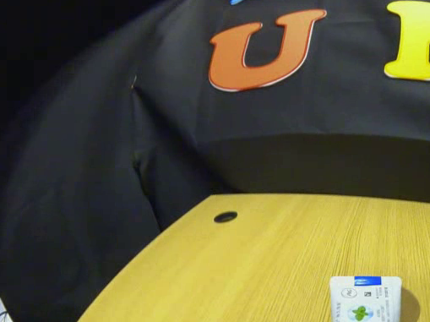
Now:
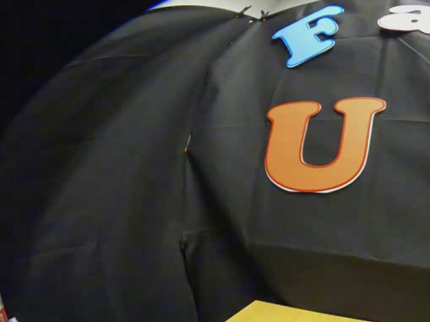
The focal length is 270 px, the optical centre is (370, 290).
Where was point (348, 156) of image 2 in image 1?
[289, 54]
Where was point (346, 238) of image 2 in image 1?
[290, 120]
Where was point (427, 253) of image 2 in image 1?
[372, 124]
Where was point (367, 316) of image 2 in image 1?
[320, 193]
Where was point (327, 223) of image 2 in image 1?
[270, 109]
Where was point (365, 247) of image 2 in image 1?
[309, 125]
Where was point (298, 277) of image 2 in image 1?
[248, 165]
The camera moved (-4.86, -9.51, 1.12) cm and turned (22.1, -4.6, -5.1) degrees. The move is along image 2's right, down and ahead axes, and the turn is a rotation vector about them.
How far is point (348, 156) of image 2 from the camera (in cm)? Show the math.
In image 1: (289, 54)
Lens distortion: too large to triangulate
Estimated depth ≈ 52.7 cm
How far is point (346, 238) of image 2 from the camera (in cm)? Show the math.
In image 1: (290, 120)
Lens distortion: too large to triangulate
Estimated depth ≈ 58.7 cm
